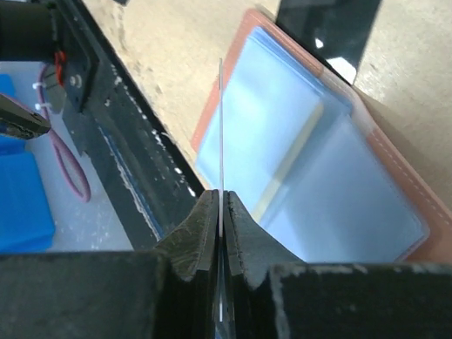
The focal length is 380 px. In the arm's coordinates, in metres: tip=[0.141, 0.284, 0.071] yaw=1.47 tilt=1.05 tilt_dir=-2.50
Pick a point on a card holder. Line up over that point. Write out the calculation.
Card holder: at (448, 247)
Spot straight below the gripper: (294, 183)
Offset right in the image: about 0.064 m
Offset up in the image: about -0.014 m
Image right, in the arm's axes = (cos(yaw), sin(yaw)) = (cos(1.47), sin(1.47)) = (0.101, 0.995)
Image up, in the arm's axes = (-sin(yaw), cos(yaw)) = (-0.995, 0.101)
Move = offset right * image right + offset up * image up = 0.064 * (0.101, 0.995) + (-0.014) * (-0.995, 0.101) = (0.020, 0.062) m
Target = tip + move = (0.141, 0.284) + (0.020, 0.062) = (0.161, 0.346) m
Length of the move = sqrt(0.020^2 + 0.062^2) = 0.065 m
Lined up already (within 0.02 m)? 0.065 >= 0.02, so no
